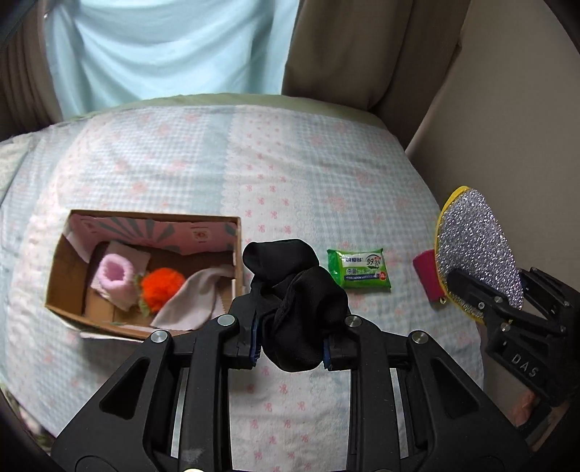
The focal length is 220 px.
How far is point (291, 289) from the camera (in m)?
0.083
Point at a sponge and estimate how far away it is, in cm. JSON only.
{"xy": [479, 247], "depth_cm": 11.2}
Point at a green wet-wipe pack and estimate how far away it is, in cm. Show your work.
Location: (359, 269)
Edges: (358, 252), (359, 289)
Apparent size = √((359 − 358)² + (289 − 252)²) = 37 px
Physical size ≈ 6.3 cm
Distance from the camera = focal length × physical size / apparent size = 220 × 6.3 / 37 = 37.5 cm
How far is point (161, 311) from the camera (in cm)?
24.9
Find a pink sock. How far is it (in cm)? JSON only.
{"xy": [114, 276], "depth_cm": 26.2}
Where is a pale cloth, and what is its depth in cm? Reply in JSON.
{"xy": [196, 298], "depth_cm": 29.6}
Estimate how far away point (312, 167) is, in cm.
50.6
